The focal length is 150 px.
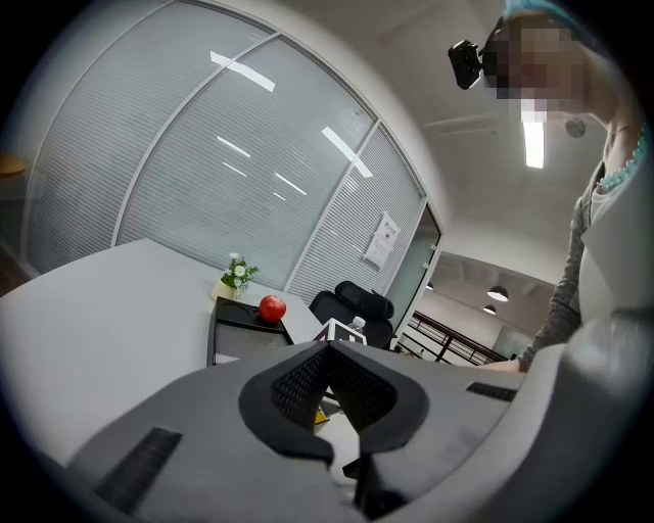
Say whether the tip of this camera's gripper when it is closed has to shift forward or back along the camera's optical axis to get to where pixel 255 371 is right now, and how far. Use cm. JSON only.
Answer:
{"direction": "back", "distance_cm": 4.7}

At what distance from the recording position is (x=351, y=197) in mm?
1142

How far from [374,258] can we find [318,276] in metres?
0.60

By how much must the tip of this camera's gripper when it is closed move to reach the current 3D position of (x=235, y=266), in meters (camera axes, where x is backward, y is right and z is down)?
(-0.441, -0.375, -0.043)

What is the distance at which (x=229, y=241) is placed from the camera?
79.4 centimetres

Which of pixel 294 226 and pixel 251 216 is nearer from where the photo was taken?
pixel 251 216

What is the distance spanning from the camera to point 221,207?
723mm

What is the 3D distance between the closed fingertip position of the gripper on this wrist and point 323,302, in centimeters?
92.7

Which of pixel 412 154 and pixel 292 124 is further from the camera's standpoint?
pixel 412 154

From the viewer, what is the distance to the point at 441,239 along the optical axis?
7.442ft

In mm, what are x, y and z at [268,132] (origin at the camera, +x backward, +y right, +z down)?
(-718, -361, -785)

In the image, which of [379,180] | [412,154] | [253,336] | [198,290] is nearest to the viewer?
[253,336]

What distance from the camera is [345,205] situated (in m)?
1.14

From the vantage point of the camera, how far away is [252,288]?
796 millimetres

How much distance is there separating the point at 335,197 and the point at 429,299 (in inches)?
206.25

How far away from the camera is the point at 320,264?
115.6 cm

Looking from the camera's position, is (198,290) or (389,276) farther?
(389,276)

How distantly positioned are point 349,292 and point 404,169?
1.43m

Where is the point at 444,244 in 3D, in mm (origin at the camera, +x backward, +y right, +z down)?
(-2314, 2009, -332)

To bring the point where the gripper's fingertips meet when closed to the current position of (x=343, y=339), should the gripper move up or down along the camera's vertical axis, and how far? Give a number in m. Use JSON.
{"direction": "down", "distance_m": 0.047}

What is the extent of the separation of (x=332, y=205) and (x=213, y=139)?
2.837ft

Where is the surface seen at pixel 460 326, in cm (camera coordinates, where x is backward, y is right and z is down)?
(-370.9, 406.5, 194.8)

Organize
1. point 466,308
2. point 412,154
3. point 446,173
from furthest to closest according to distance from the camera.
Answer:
point 466,308 → point 446,173 → point 412,154

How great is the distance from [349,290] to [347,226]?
51.3 cm

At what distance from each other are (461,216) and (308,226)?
2.91 meters

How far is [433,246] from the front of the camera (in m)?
2.27

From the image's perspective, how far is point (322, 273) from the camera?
1.19 metres
